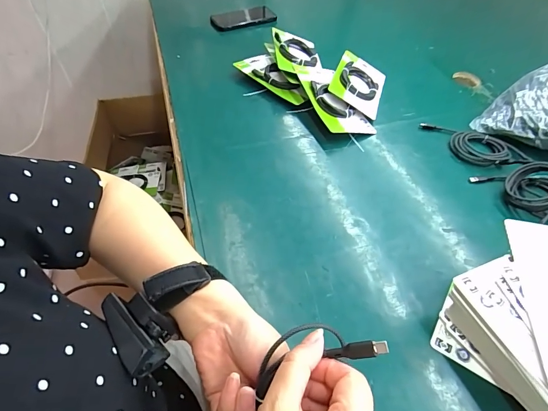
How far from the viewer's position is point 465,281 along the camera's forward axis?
1.146 feet

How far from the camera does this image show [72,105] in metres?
1.26

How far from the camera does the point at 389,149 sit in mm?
565

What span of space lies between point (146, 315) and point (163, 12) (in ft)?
3.38

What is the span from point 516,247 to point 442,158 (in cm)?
23.5

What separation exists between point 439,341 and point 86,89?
132.8 cm

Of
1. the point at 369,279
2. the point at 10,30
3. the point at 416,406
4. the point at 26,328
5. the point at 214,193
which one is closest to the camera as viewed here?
the point at 26,328

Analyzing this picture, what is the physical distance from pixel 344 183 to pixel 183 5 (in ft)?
2.81

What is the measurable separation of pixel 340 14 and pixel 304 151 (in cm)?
97.9

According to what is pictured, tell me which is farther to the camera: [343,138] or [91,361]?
[343,138]

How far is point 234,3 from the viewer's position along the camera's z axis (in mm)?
1060

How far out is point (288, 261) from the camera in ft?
1.40

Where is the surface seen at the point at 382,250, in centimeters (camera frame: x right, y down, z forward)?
(14.0, 5.9, 43.9)

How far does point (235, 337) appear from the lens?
0.26 metres

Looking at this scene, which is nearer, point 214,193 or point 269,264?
point 269,264

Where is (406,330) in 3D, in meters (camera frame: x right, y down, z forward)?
(0.147, 0.138, 0.375)

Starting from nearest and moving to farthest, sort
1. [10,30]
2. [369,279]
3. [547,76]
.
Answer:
[369,279] → [547,76] → [10,30]

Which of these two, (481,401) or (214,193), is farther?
(214,193)

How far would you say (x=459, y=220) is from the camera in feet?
1.58

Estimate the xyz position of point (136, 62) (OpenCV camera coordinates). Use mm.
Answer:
(-467, -488, 1152)

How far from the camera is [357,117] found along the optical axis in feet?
1.99

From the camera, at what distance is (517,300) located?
335mm

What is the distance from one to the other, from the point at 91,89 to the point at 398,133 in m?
1.10
